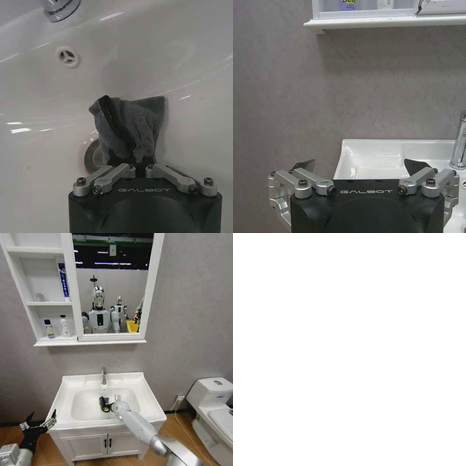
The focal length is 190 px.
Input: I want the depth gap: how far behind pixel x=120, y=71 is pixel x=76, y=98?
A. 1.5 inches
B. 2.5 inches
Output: A.
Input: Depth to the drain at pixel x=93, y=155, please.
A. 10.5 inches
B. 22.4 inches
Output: A.
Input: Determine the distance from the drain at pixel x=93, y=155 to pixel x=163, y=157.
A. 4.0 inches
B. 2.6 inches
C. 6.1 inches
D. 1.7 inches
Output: A.
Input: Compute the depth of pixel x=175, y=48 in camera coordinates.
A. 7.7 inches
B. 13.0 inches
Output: A.
